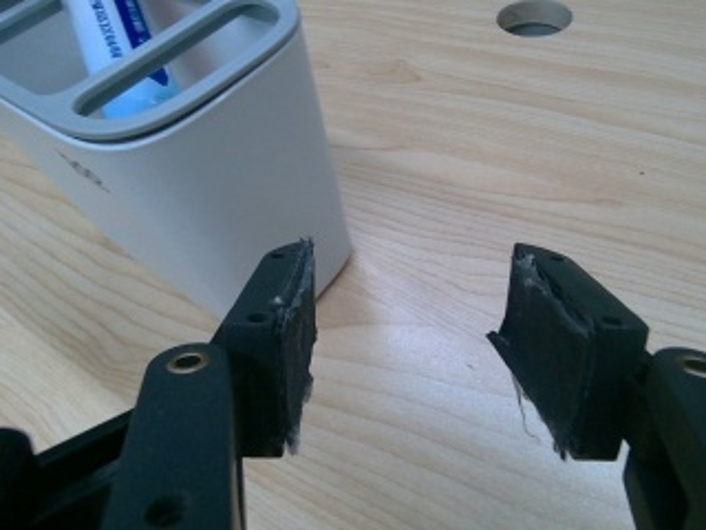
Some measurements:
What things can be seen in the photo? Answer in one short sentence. A light grey holder with a white and blue tube, a round hole in a wood-grain surface, and two black gripper fingers are in view.
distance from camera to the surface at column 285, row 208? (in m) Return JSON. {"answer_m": 0.166}
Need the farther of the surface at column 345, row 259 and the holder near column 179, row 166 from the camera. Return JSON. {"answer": "surface at column 345, row 259"}
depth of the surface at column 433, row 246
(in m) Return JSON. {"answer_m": 0.222}
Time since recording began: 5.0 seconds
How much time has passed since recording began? 5.0 seconds
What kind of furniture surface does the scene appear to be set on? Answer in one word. Table
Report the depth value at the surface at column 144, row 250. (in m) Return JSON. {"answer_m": 0.198}
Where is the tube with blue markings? Inside the light-coloured holder
